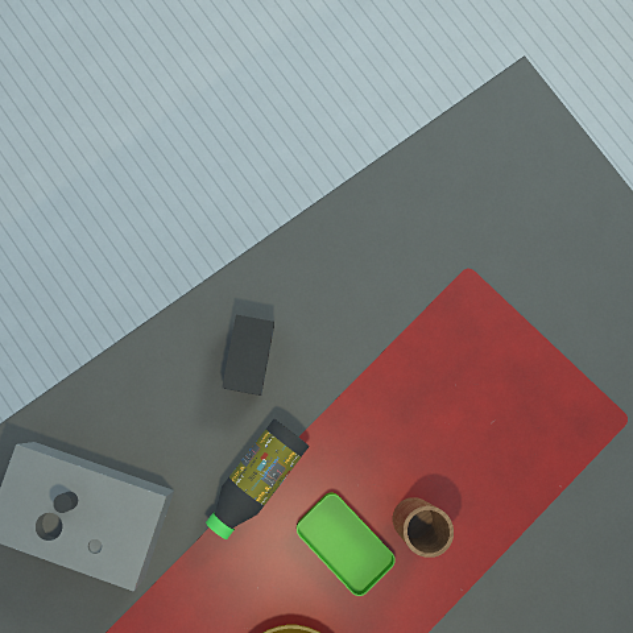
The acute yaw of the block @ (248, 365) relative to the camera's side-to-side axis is 80°.
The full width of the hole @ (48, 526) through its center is 0.03 metres.
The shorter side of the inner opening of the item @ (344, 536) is 0.06 metres.
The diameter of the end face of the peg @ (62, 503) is 0.02 metres.
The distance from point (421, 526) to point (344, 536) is 0.09 metres.
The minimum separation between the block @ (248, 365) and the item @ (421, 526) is 0.20 metres.
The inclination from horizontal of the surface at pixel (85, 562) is 0°.
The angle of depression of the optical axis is 83°.
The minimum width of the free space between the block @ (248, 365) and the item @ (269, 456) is 0.03 metres.
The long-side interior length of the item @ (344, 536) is 0.10 metres.
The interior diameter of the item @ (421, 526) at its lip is 0.04 metres.
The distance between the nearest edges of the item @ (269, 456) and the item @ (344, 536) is 0.04 metres.
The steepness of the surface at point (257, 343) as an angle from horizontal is 0°.
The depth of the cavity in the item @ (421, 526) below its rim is 0.09 metres.
